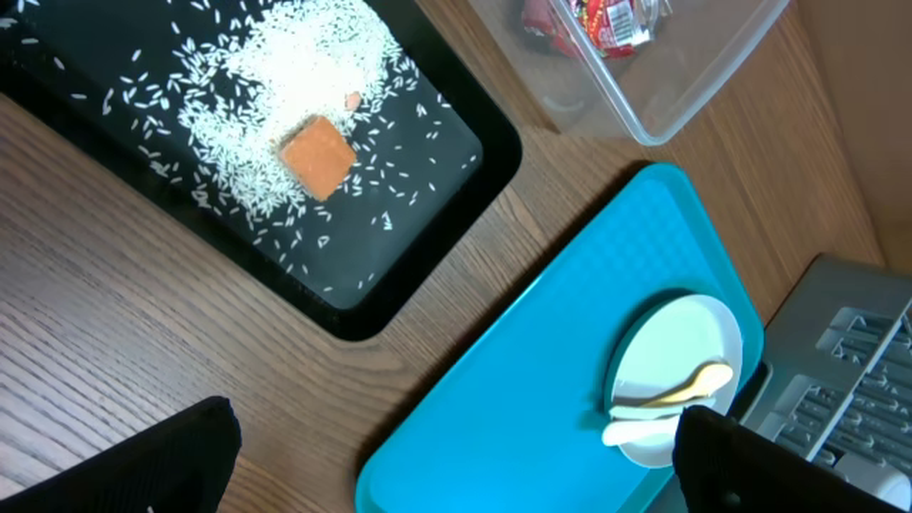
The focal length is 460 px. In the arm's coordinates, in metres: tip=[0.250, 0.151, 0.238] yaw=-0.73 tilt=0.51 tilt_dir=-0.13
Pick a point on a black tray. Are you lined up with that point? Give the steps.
Black tray: pixel (349, 278)
Spot straight below the gripper: (305, 247)
Gap right in the picture ~ 0.028 m
Gap up in the picture ~ -0.024 m
Picture right, in the arm's axes = (cos(yaw), sin(yaw)) = (cos(-0.73), sin(-0.73)) = (0.745, -0.667)
Picture up, in the arm's axes = (-sin(yaw), cos(yaw)) = (0.667, 0.745)
Move = gap right * picture right + gap up * picture up = 0.028 * (0.745, -0.667) + (-0.024) * (0.667, 0.745) = (0.005, -0.037) m
Target = tip + move = (0.250, 0.151) + (0.005, -0.037) = (0.255, 0.114) m
Length of the move = sqrt(0.005**2 + (-0.037)**2) = 0.037 m
Lined up (within 0.02 m)? 0.037 >= 0.02, so no
